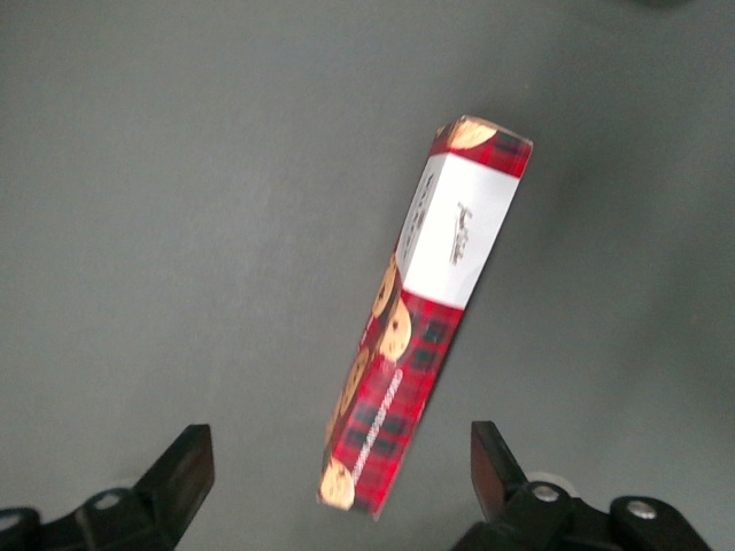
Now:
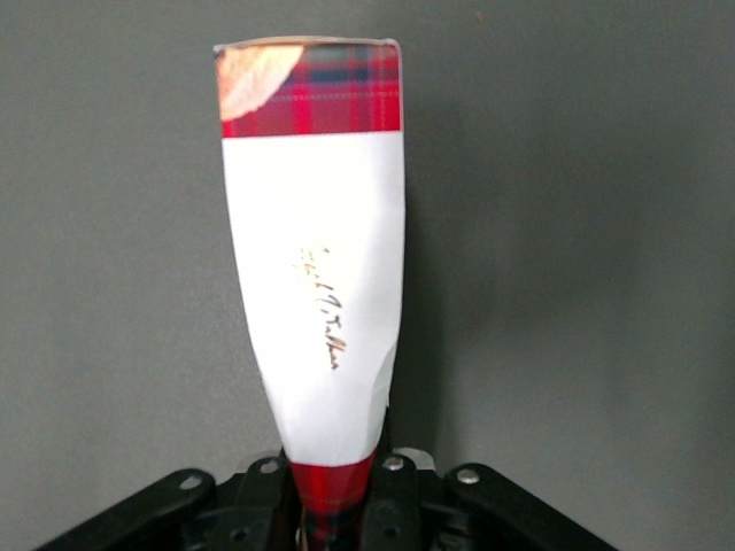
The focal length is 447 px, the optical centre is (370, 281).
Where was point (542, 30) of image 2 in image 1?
[561, 109]
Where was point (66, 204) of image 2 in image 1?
[249, 139]
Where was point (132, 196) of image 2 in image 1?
[293, 144]
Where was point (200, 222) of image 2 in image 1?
[331, 170]
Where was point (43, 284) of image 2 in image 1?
[221, 184]
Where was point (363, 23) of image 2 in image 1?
[460, 77]
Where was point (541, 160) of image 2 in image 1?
[540, 184]
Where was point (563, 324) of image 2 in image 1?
[527, 282]
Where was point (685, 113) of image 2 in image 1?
[626, 177]
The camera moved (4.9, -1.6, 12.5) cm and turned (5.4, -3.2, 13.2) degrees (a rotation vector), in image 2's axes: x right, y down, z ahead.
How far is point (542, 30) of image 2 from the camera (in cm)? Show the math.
In image 1: (561, 109)
Lens distortion: small
With the camera's turn undone = (561, 109) rotated by (-5.4, 3.2, -13.2) degrees = (544, 111)
Disparity in y = 111 − 30 = 81 px
Pixels from centre = 111 − 281 = -170 px
Depth = (focal length × move down − pixels from centre × move ahead) / disparity = (447 × (-1.6) − (-170) × 12.5) / 81 = (-715.2 − (-2125)) / 81 = 1409.8 / 81 = 17.4 cm
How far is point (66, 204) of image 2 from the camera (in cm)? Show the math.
In image 1: (249, 139)
Lens distortion: small
With the camera's turn undone = (249, 139) rotated by (-5.4, 3.2, -13.2) degrees = (254, 213)
Disparity in x = 254 − 66 = 188 px
Pixels from centre = 254 − 370 = -116 px
Depth = (focal length × move right − pixels from centre × move ahead) / disparity = (447 × 4.9 − (-116) × 12.5) / 188 = (2190.3 − (-1450)) / 188 = 3640.3 / 188 = 19.4 cm
